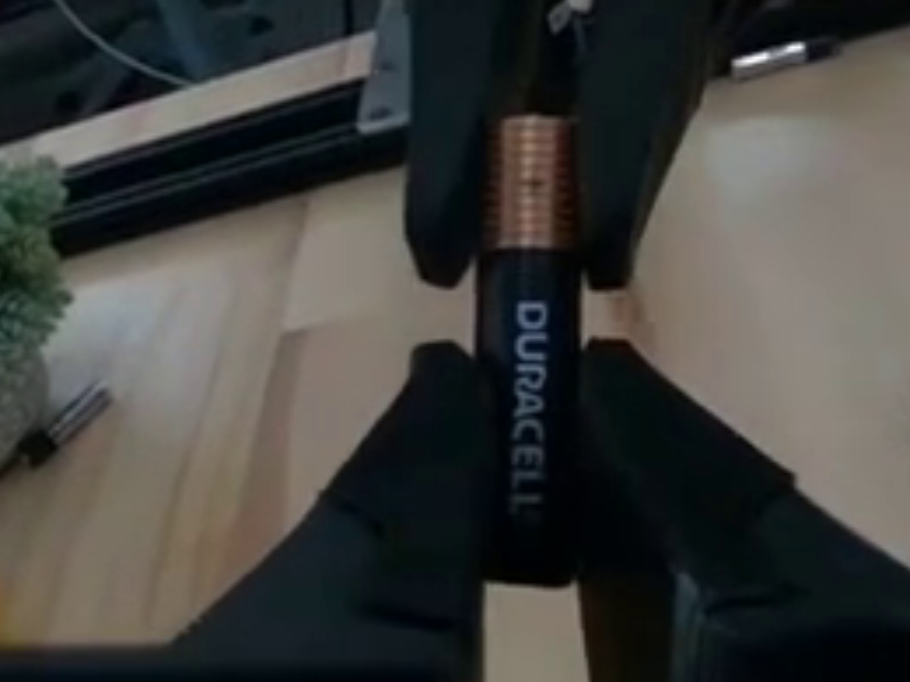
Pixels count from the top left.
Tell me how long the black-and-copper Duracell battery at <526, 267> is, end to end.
approximately 4.1 centimetres
